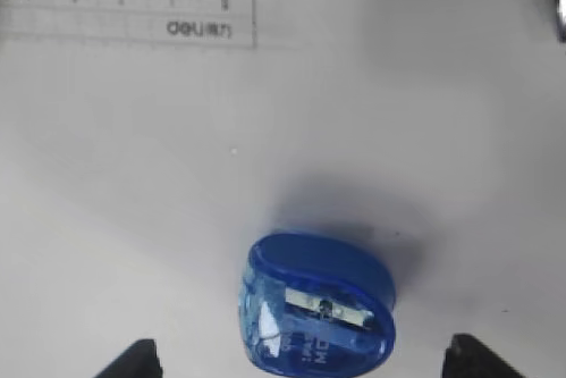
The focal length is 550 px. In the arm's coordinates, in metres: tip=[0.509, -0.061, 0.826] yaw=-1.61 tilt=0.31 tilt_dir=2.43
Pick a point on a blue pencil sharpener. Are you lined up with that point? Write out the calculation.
Blue pencil sharpener: at (318, 296)
Where the gripper would land: (311, 298)
Gap right in the picture ≈ 0.001 m
Gap up in the picture ≈ 0.001 m
Picture right, in the arm's axes = (cos(yaw), sin(yaw)) = (cos(-1.61), sin(-1.61)) = (-0.039, -0.999)
Picture up, in the arm's axes = (-sin(yaw), cos(yaw)) = (0.999, -0.039)
Move = gap right * picture right + gap up * picture up = 0.001 * (-0.039, -0.999) + 0.001 * (0.999, -0.039) = (0.001, -0.001) m
New position = tip + move = (0.509, -0.061) + (0.001, -0.001) = (0.510, -0.062) m
Length of the move = sqrt(0.001^2 + (-0.001)^2) = 0.001 m
Lined up (within 0.02 m)? 0.001 < 0.02, so yes
